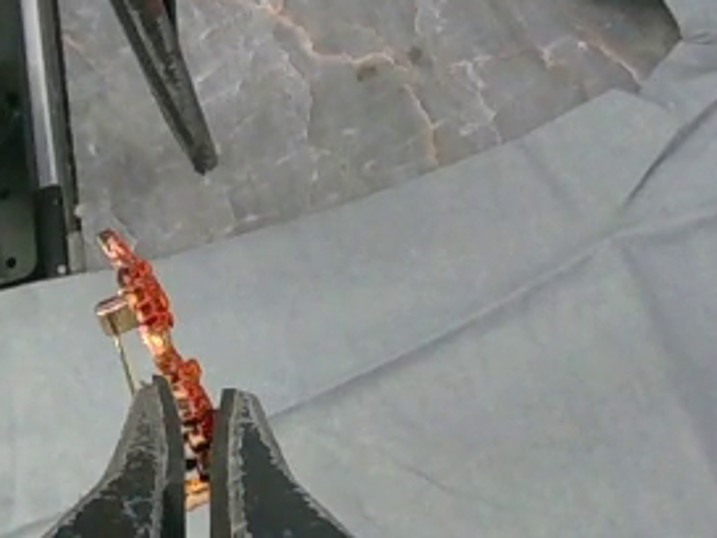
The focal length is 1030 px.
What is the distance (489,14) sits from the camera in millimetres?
505

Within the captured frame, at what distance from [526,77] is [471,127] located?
0.04 m

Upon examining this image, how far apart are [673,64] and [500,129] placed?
0.256 feet

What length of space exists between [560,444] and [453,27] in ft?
0.68

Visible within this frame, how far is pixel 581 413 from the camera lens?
432mm

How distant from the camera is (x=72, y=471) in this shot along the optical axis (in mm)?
466

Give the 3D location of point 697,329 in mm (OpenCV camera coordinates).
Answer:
(135, 24, 434)

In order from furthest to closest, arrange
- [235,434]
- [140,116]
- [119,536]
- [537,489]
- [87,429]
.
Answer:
[140,116], [87,429], [537,489], [235,434], [119,536]

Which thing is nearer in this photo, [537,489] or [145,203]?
[537,489]

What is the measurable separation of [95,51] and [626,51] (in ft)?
0.89

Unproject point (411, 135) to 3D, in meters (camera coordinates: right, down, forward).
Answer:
(0.024, -0.063, 0.493)

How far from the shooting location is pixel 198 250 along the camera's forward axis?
1.622 feet

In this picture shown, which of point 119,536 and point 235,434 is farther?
point 235,434

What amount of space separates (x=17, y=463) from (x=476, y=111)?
0.27 meters

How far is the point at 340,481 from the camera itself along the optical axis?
44.3 centimetres

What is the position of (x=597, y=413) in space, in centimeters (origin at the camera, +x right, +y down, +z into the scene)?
(9.5, 5.8, 43.1)

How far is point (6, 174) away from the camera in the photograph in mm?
525

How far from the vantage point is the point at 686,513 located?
1.346ft

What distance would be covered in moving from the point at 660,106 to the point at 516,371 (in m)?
0.13

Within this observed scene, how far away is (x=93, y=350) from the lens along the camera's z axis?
48.6 cm

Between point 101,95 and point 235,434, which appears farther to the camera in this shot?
point 101,95

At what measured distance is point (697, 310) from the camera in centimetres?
43.6

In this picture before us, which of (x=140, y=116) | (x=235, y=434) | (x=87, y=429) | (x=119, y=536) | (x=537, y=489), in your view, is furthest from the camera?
(x=140, y=116)
